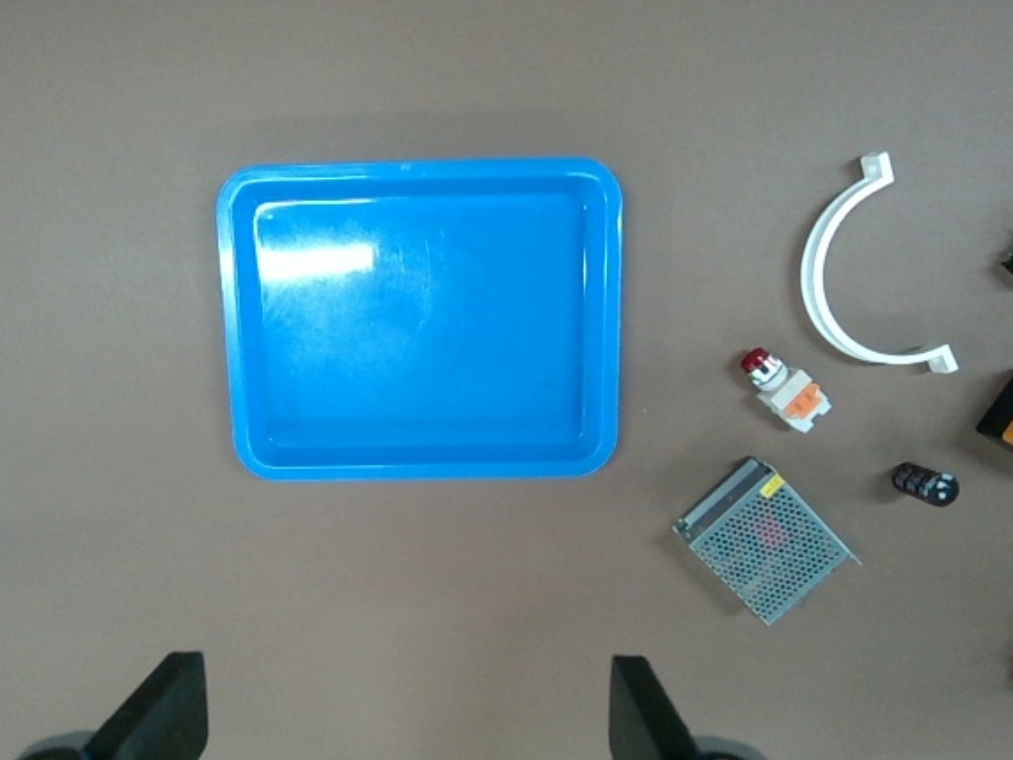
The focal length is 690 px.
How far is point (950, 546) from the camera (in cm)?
64.1
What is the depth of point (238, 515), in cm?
64.2
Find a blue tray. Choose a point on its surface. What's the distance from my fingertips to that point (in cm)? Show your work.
Where the fingertips would meet: at (407, 694), depth ≈ 16.4 cm
Blue tray: at (419, 469), depth ≈ 60.6 cm
Ahead = object depth - fingertip depth = 60.6 - 16.4 = 44.2 cm
Right of the fingertips ≈ -1.7 cm
Down from the fingertips ≈ -3.1 cm
Straight-line distance = √(ahead² + right² + down²) = √(44.2² + (-1.7)² + (-3.1)²) = 44.3 cm
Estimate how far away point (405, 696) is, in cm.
67.5
